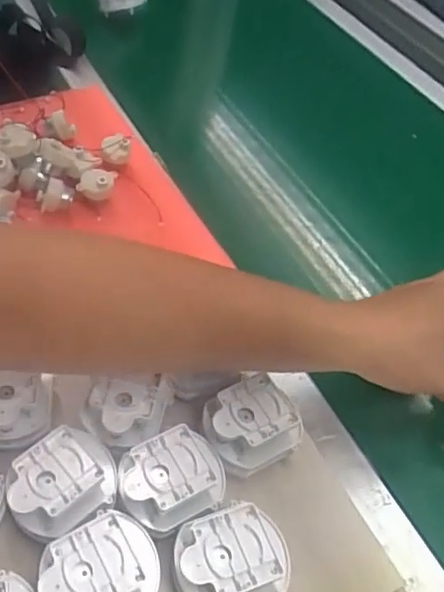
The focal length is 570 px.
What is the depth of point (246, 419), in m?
0.381
